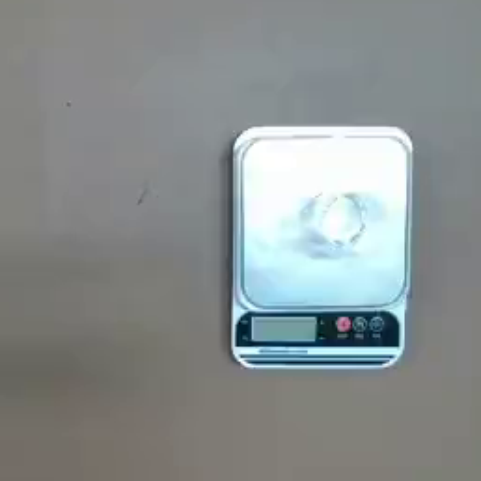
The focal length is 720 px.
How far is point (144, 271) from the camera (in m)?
0.629
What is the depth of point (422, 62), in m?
0.602
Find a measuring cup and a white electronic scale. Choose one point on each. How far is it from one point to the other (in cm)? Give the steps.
Measuring cup: at (336, 219), depth ≈ 58.7 cm
White electronic scale: at (325, 274), depth ≈ 59.4 cm
Offset in the image plane ≈ 4.6 cm
Depth offset = 59.4 - 58.7 = 0.7 cm
Total distance = √(offset in the image plane² + depth offset²) = √(4.6² + 0.7²) = 4.7 cm
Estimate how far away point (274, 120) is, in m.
0.611
